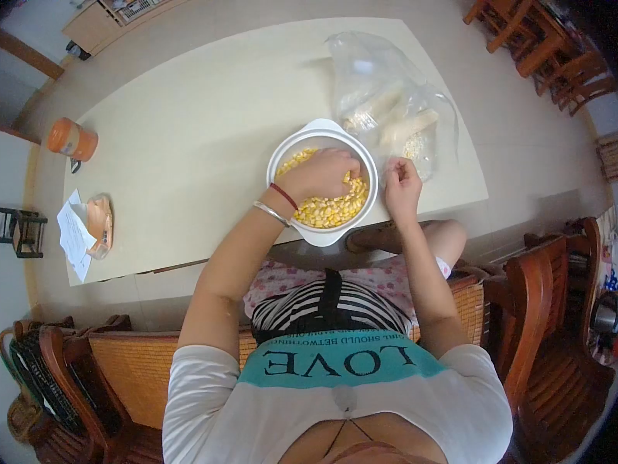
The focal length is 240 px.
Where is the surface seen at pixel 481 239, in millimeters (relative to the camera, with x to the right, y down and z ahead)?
(873, 29, 957)

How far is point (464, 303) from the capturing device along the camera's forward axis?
0.586 m

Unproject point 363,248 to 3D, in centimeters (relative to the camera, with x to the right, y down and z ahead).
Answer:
(21.3, 6.2, 91.1)

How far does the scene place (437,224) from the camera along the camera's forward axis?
1.878ft

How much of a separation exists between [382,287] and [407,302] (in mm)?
70

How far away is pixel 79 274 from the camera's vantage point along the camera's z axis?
43.4 cm

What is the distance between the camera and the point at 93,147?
44.9 cm

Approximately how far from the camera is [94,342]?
0.605m

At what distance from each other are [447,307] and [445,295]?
2.2 cm

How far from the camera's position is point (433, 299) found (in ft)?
1.155

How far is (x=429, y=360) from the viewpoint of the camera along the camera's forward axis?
23.3cm

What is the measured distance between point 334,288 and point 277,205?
171mm

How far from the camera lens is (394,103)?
40.2cm

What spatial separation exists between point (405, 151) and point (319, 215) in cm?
23.9

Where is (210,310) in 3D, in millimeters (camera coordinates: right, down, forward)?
(-122, 98, 265)

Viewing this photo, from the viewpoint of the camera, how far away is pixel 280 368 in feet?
0.784

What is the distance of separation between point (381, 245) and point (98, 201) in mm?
935

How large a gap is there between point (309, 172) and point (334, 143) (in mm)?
122
